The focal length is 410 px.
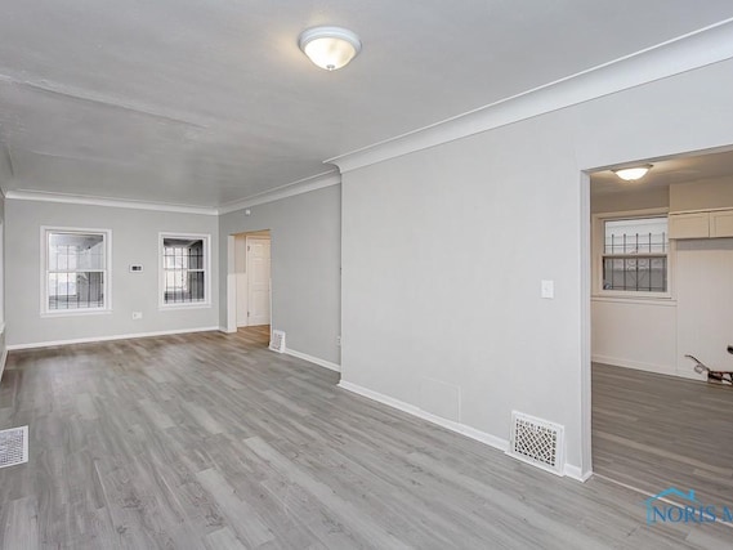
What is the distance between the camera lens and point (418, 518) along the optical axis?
2.28m

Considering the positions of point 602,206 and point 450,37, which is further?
point 602,206

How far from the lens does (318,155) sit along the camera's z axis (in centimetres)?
442

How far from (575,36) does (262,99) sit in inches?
79.1

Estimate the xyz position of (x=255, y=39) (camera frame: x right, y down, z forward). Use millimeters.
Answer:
(-576, -1227, 2157)

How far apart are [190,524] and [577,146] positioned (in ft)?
10.6

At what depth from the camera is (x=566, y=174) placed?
2757 mm

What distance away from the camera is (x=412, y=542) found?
208 centimetres

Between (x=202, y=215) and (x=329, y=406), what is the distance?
5903 mm

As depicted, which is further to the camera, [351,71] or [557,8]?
[351,71]

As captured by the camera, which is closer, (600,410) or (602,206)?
(600,410)

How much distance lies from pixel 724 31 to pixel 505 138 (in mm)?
1312

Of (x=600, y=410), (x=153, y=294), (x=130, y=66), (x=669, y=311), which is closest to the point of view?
(x=130, y=66)

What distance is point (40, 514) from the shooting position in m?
2.32

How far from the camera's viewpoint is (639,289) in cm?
584

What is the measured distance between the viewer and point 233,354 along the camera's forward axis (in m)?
6.35

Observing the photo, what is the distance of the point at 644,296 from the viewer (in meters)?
5.57

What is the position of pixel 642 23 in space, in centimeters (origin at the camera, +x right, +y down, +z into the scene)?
(134, -122, 199)

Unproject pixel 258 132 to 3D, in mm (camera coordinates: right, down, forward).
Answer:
(-954, -1260, 3653)

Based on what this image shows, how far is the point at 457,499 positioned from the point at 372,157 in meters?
3.13

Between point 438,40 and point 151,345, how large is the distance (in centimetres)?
678

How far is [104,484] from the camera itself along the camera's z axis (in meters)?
2.65

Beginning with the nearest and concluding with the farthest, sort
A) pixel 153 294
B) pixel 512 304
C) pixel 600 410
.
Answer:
pixel 512 304 → pixel 600 410 → pixel 153 294
